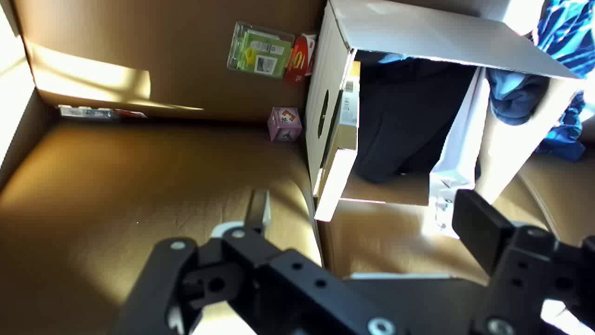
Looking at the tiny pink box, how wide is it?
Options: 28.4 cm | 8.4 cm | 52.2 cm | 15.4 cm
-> 8.4 cm
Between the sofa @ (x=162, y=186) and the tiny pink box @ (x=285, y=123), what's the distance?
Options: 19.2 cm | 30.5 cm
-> 30.5 cm
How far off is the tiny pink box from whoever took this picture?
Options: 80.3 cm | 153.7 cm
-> 80.3 cm
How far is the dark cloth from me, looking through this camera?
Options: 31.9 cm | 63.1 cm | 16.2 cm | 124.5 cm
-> 63.1 cm
